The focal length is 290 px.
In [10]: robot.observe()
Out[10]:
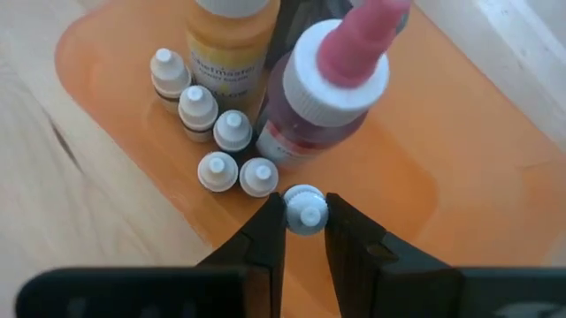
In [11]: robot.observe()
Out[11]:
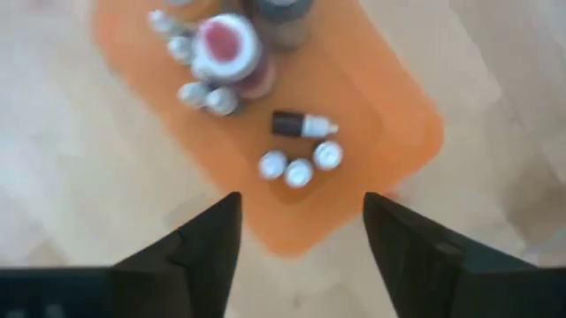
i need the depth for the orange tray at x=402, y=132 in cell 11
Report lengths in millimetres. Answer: Around 224 mm.
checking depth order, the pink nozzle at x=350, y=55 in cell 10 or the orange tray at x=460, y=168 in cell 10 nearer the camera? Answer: I'd say the pink nozzle.
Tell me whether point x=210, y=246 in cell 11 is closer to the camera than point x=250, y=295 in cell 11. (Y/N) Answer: Y.
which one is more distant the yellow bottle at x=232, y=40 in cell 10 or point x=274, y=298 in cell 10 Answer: The yellow bottle at x=232, y=40 in cell 10 is deeper.
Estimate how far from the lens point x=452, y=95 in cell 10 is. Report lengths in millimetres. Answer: I'd say 199 mm.
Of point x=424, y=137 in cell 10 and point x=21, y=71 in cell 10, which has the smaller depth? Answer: Point x=21, y=71 in cell 10 is in front.
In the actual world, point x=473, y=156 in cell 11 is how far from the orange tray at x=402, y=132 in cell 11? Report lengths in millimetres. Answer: About 61 mm apart.
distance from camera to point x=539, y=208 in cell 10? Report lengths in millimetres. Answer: Roughly 198 mm from the viewpoint.
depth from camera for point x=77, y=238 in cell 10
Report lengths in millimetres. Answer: The camera is 134 mm from point x=77, y=238 in cell 10.
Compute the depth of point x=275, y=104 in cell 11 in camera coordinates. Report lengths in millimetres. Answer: Somewhere near 222 mm.
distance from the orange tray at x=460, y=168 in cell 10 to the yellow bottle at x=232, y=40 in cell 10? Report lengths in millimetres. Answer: Roughly 170 mm in a straight line.
